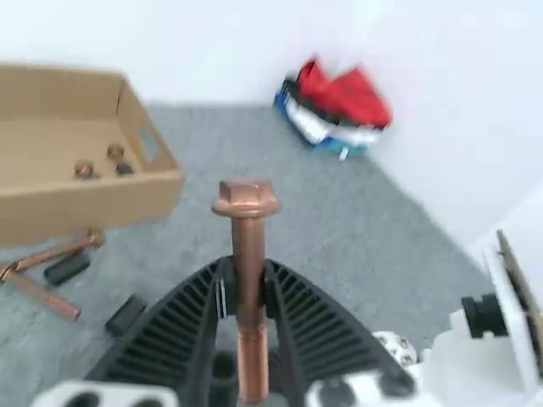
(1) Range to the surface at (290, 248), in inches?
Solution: 19.3 inches
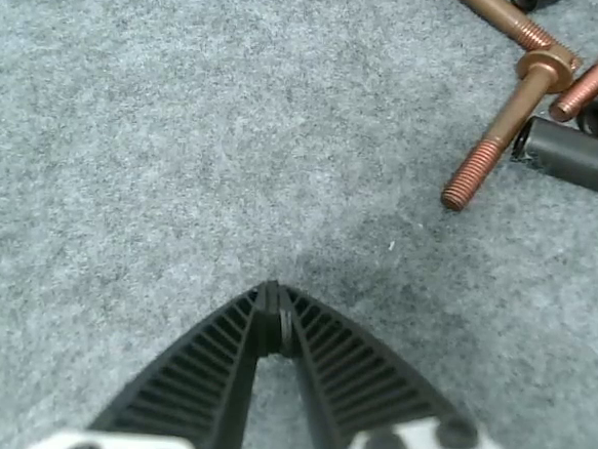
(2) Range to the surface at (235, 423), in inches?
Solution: 3.5 inches
